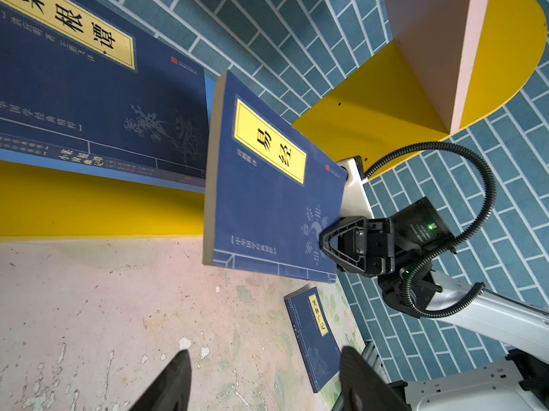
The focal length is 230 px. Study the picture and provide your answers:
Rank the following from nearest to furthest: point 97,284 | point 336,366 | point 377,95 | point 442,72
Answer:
1. point 97,284
2. point 442,72
3. point 377,95
4. point 336,366

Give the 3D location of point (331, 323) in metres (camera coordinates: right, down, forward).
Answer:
(0.160, 0.315, 0.638)

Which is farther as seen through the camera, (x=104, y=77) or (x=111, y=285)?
(x=111, y=285)

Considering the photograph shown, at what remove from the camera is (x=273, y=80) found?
0.623 meters

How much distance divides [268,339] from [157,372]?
219 mm

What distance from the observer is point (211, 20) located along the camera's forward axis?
444mm

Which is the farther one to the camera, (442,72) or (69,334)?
(442,72)

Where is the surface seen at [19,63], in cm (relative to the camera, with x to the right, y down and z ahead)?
(-15.8, -8.2, 14.3)

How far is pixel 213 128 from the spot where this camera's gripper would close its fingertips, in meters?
0.130

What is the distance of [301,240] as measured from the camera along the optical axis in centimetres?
21.0

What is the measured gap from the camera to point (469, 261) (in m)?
0.671

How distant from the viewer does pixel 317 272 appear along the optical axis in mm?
224

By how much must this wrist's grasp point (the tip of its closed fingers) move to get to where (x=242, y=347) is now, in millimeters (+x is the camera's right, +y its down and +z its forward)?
(-50, 169, 286)

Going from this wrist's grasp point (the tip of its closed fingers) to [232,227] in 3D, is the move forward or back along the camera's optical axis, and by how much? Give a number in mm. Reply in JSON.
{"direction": "forward", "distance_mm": 56}

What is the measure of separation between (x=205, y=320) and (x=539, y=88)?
918 millimetres

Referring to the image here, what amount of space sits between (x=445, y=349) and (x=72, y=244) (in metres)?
0.934

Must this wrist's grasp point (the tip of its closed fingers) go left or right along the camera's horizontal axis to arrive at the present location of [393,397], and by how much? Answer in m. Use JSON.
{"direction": "right", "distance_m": 0.040}

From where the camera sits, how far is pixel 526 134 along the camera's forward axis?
0.631 metres

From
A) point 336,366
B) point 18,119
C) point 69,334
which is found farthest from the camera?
point 336,366

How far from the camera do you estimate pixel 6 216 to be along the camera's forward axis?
219mm

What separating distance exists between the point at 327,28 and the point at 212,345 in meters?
0.647

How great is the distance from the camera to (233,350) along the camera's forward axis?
0.360 meters

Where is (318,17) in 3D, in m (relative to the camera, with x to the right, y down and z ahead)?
(0.090, -0.367, 0.524)

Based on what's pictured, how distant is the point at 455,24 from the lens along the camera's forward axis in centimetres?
21.1

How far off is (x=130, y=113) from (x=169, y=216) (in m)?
0.201

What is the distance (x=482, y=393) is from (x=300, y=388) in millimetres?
299

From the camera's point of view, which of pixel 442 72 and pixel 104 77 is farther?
pixel 442 72
